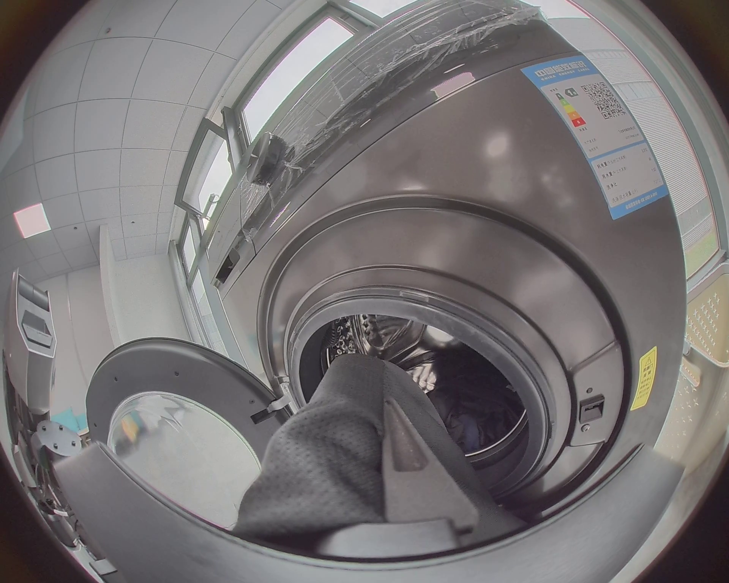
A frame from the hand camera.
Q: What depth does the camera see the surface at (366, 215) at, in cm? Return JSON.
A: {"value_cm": 14.7}
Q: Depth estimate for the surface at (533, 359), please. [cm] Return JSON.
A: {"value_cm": 10.7}
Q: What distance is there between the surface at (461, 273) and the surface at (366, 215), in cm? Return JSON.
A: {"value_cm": 8.3}
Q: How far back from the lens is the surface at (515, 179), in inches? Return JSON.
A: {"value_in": 3.4}
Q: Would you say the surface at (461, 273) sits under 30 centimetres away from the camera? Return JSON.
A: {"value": true}
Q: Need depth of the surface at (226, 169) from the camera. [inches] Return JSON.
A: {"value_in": 59.7}
